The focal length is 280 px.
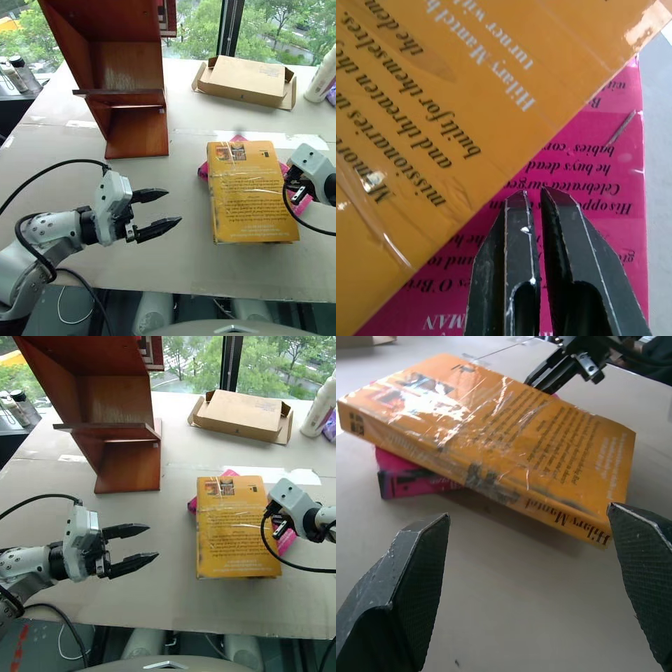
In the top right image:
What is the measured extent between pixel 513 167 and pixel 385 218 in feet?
0.117

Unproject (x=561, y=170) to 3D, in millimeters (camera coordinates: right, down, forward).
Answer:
(23, 1, 108)

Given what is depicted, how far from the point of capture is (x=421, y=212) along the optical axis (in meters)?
0.072

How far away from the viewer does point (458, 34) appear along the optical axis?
3.34 inches

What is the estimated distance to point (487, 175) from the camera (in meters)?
0.075

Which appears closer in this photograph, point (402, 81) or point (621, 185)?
point (402, 81)

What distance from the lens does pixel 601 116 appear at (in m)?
0.114

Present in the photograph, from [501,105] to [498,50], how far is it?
2.0 cm

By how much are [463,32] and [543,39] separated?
24mm

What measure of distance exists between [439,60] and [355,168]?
0.129ft

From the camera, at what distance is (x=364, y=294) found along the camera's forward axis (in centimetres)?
6.8

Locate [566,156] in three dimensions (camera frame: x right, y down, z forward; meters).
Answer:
(0.025, -0.005, 0.109)

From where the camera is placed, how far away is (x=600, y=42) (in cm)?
8.6

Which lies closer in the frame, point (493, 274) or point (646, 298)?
point (493, 274)

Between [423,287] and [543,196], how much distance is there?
0.048 m

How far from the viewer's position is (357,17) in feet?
0.264

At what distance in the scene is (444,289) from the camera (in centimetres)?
8.6

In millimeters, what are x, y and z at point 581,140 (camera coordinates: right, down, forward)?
(31, -11, 111)

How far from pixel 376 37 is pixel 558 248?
79 millimetres

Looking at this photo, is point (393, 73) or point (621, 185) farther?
point (621, 185)

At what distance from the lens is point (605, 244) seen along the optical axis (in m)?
0.068
